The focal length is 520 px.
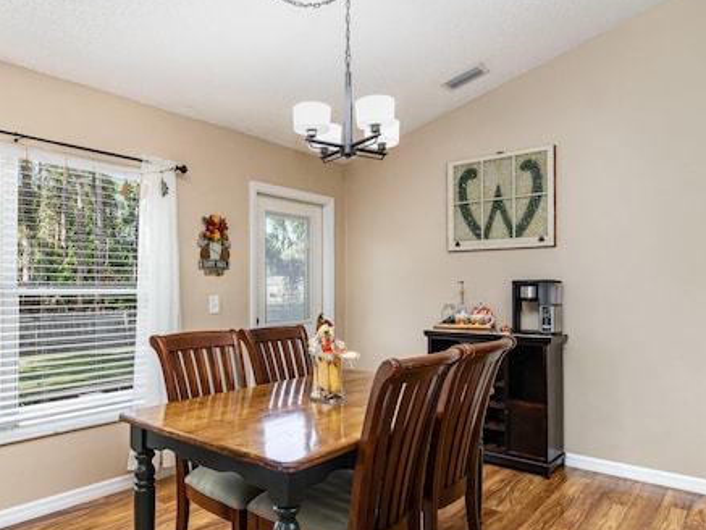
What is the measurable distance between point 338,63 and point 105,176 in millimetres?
1581

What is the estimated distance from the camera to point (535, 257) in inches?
155

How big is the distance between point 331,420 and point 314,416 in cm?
10

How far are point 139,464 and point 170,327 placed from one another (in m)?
1.43

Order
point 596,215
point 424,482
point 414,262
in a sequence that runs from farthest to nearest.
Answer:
point 414,262 > point 596,215 > point 424,482

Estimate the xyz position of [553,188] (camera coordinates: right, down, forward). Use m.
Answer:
(1.37, -0.52, 3.85)

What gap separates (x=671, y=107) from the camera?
350cm

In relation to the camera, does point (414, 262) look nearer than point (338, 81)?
No

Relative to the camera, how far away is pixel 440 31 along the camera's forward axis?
10.6 feet

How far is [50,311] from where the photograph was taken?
2.73m

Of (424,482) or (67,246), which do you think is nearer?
(424,482)

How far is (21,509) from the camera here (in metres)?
2.50

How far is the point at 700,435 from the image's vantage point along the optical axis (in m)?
3.34

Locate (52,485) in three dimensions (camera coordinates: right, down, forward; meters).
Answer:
(-1.65, 1.21, 2.65)

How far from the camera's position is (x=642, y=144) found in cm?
358

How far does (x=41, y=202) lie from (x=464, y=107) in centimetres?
314

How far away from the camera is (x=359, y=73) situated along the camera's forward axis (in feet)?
11.5

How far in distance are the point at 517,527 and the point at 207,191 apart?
9.09ft

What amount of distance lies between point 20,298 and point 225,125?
6.08 ft

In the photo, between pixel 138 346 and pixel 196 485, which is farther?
pixel 138 346

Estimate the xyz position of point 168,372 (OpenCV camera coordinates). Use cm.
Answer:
(-80, 47, 218)

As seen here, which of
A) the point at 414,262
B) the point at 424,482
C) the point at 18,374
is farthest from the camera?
the point at 414,262

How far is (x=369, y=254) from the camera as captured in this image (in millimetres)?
4769
